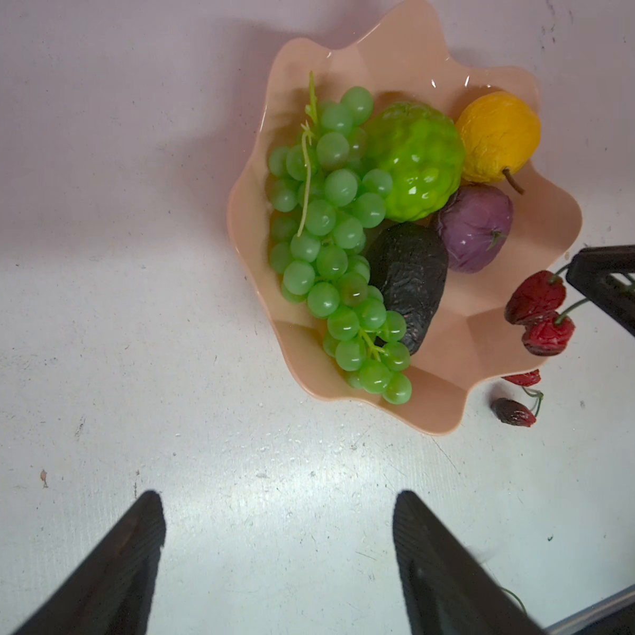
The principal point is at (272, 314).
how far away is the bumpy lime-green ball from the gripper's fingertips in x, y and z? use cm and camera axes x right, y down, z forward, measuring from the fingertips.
8.5, -14.1, 11.8

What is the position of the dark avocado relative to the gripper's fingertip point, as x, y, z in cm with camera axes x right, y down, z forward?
8.7, -8.6, 13.9

